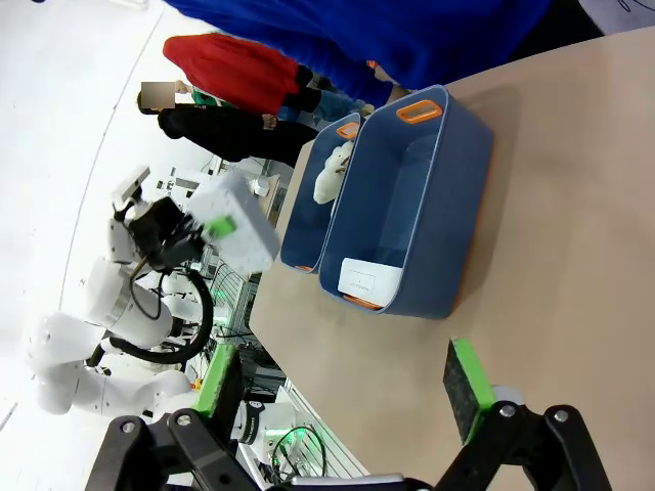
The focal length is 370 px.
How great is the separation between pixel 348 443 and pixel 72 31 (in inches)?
219.75

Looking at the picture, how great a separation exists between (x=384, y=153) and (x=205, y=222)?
295 mm

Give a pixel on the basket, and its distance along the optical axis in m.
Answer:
[431, 194], 0.370 m

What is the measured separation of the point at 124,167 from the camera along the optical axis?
13.415ft

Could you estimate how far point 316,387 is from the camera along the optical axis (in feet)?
2.120

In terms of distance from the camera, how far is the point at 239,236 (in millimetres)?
429

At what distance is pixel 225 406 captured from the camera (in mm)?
111

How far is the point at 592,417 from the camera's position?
230 millimetres

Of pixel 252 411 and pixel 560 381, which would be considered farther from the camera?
pixel 252 411

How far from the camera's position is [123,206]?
0.449 metres

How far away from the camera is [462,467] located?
75 millimetres

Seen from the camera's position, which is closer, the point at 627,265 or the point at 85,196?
the point at 627,265

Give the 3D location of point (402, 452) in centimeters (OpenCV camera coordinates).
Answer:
(9.3, 25.0, 41.1)

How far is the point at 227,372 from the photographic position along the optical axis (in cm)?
12.1

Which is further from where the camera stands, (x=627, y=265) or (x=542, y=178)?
(x=542, y=178)

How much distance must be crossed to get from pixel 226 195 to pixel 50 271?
4738 millimetres

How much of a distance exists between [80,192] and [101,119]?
97.2 cm

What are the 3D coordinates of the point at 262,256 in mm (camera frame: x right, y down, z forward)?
(-77, 4, 433)
